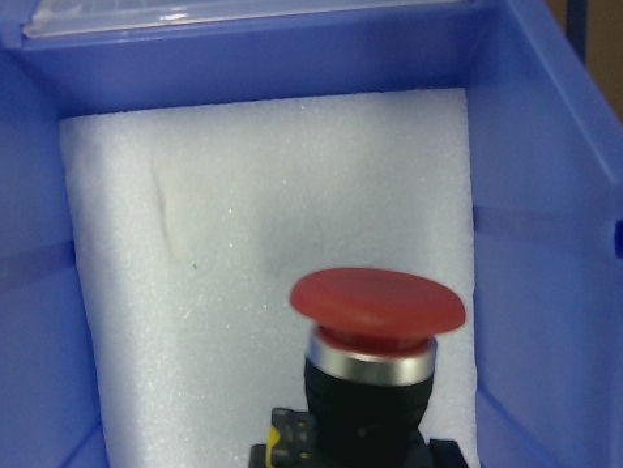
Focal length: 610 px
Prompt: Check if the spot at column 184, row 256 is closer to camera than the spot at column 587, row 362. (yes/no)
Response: No

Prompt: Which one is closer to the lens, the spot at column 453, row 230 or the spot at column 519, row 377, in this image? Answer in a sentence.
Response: The spot at column 519, row 377 is nearer.

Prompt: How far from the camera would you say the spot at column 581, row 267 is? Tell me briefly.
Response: Around 173 mm.

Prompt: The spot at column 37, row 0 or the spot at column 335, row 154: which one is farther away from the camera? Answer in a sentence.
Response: I think the spot at column 335, row 154.

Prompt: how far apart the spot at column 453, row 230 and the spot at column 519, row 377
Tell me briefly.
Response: ~69 mm

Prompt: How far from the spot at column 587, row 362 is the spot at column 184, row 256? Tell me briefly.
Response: Somewhere around 161 mm.

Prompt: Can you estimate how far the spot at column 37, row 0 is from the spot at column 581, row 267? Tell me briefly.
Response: Straight line: 206 mm.

